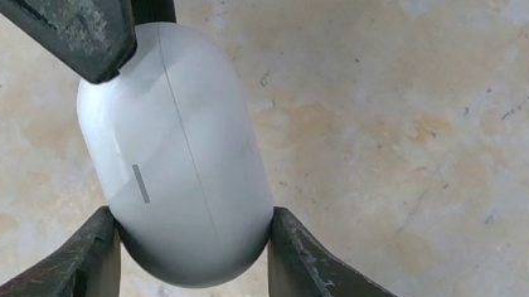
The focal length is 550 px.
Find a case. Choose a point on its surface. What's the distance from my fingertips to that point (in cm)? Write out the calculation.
Where the fingertips would meet: pixel (198, 220), depth ~ 14.9 cm
Case: pixel (183, 166), depth ~ 12.2 cm
Forward = object depth - fingertip depth = 12.2 - 14.9 = -2.7 cm
Right of the fingertips ~ -0.3 cm
Down from the fingertips ~ -1.6 cm
Total distance = sqrt(forward**2 + right**2 + down**2) = sqrt((-2.7)**2 + (-0.3)**2 + (-1.6)**2) = 3.2 cm
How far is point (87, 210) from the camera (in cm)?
26.4
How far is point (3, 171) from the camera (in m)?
0.28
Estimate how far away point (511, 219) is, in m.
0.20
